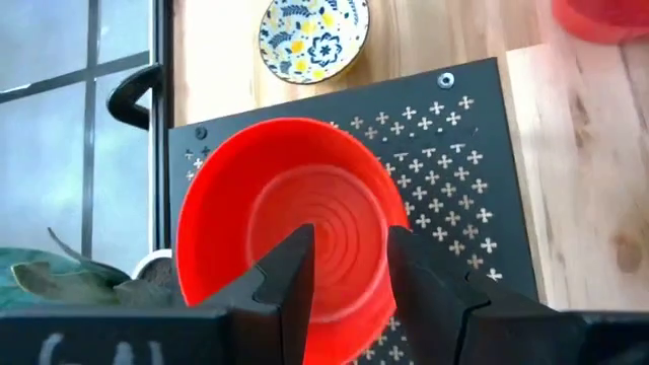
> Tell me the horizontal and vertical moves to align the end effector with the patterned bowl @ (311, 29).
2.9 centimeters left and 9.6 centimeters up to line up with the patterned bowl @ (311, 29).
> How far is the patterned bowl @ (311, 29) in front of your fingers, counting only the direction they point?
32.0 centimeters.
